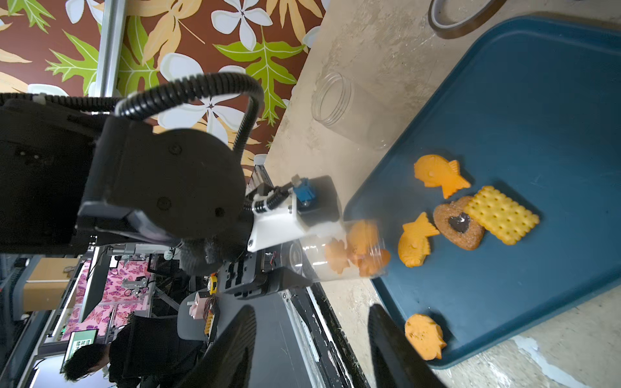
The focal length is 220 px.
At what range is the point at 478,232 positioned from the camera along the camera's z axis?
0.214 metres

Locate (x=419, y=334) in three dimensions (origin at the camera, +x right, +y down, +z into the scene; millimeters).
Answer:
(121, 144, 238)

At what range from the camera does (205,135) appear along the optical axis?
0.127 metres

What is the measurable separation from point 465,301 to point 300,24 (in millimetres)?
691

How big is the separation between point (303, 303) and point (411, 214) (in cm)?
27.3

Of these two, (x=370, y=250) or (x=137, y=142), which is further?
(x=370, y=250)

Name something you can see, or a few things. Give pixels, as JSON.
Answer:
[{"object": "clear jar", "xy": [339, 255]}]

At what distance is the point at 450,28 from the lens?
0.902ft

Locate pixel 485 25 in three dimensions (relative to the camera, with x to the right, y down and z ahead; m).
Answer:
(0.206, -0.183, 0.255)

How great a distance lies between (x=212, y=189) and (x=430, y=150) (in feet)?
0.867

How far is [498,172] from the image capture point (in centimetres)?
21.9

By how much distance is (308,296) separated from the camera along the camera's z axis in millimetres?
424

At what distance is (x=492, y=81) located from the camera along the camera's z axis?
236mm

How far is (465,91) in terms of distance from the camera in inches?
10.07

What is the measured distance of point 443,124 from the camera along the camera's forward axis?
0.888ft

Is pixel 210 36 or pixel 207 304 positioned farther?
pixel 207 304

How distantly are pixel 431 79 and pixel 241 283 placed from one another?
1.103 feet

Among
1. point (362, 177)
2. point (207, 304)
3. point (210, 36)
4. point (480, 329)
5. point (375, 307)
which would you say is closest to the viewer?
point (375, 307)
